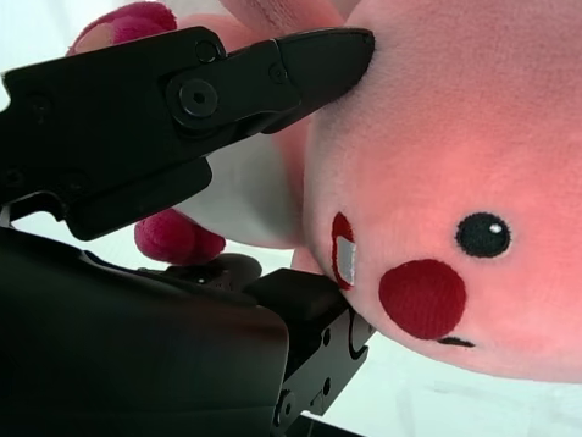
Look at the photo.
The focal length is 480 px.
Next: depth of the spot at pixel 487,400 minus depth of the spot at pixel 90,106. Measure in meters.
0.219
What is the depth value of the spot at pixel 17,40 (meters)?
0.255
What distance separates the spot at pixel 576,435 from the camera (meters)?
0.273
From this vantage point, how far off is the spot at pixel 541,37 (meters)?
0.093
How far away does the spot at pixel 27,55 sit from the point where this was shot (meters)?
0.260
please estimate depth for the spot at pixel 559,112
Measure in meters.
0.094
